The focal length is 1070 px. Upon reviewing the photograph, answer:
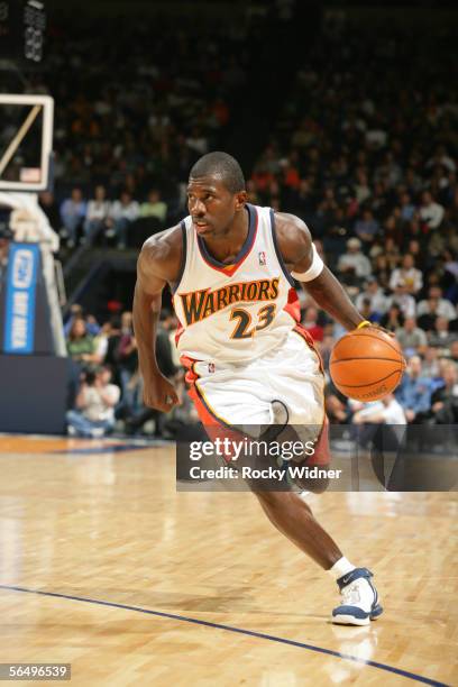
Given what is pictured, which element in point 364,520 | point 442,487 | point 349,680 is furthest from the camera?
point 442,487

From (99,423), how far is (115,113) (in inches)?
318

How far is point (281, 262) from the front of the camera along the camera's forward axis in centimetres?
460

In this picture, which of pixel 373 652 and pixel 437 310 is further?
pixel 437 310

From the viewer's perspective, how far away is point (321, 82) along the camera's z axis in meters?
19.7

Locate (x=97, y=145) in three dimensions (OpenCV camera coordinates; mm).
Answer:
(-2295, -3448, 18703)

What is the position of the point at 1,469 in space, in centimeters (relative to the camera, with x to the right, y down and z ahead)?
(-206, 114, 973)

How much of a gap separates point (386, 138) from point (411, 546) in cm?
1276

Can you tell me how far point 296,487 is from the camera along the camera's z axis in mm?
4625

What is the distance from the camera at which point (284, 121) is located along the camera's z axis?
19.4 m

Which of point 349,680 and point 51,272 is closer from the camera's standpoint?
point 349,680

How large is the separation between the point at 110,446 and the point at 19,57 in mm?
4442

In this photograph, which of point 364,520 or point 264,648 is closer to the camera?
point 264,648

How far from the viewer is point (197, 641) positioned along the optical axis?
158 inches

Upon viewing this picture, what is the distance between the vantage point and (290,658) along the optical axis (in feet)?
12.4

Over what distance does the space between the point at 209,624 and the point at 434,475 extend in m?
6.06

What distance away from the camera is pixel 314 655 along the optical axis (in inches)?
151

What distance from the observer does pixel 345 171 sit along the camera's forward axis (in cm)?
1716

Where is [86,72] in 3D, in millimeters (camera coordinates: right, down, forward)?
(-2698, -5151, 20422)

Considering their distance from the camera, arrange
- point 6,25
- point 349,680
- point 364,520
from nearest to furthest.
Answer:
point 349,680, point 364,520, point 6,25

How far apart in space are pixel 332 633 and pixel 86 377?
9159mm

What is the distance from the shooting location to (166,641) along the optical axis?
400cm

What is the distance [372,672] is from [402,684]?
160mm
